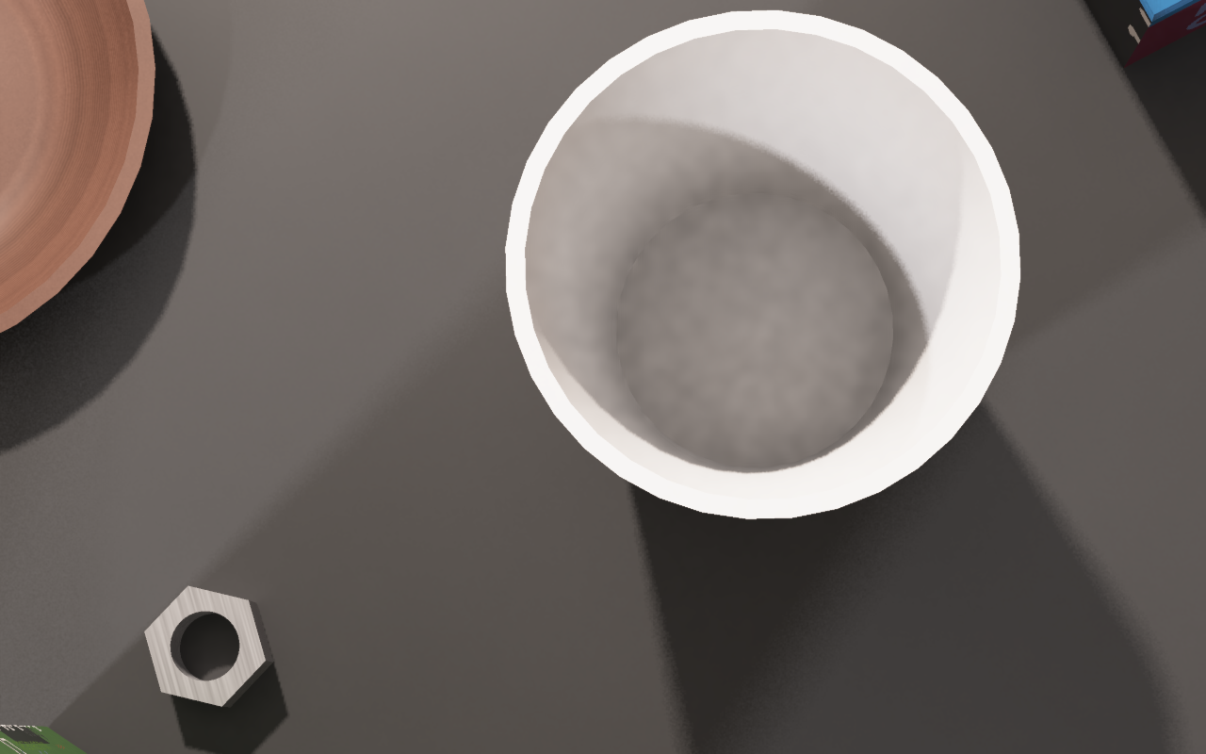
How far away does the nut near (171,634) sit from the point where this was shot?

54.9 centimeters from the camera.

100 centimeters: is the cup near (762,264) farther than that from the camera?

no

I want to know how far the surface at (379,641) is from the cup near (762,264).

Somewhere around 9.7 centimeters.

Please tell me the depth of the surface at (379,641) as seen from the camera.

Depth: 55.8 centimeters.

